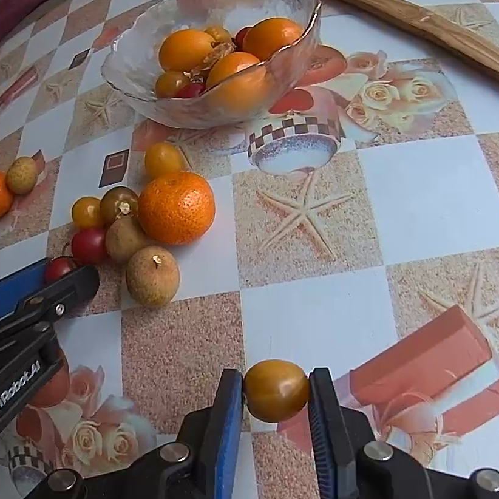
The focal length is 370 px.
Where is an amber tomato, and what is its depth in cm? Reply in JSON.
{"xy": [277, 391], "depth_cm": 11.3}
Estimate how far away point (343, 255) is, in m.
0.16
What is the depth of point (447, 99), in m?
0.17
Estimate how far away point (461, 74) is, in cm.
17.6
